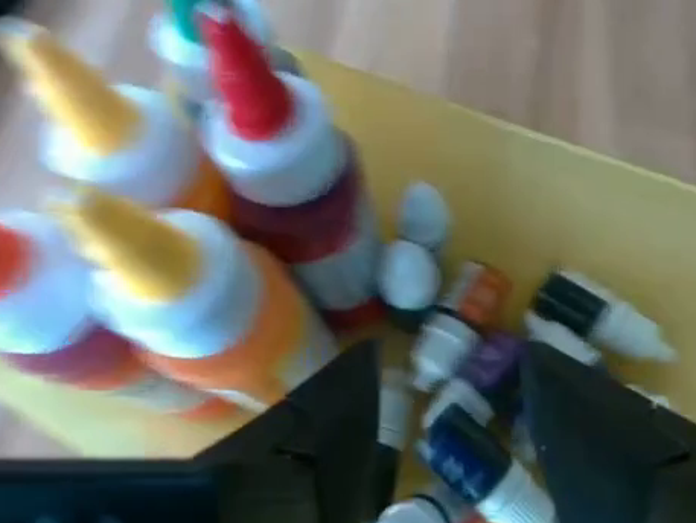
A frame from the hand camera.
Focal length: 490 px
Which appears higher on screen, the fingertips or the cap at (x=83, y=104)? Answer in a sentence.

In the picture, the cap at (x=83, y=104) appears higher than the fingertips.

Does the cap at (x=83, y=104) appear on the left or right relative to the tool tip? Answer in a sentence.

To line up with the cap at (x=83, y=104), the gripper must shift left.

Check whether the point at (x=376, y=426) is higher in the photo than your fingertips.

No.

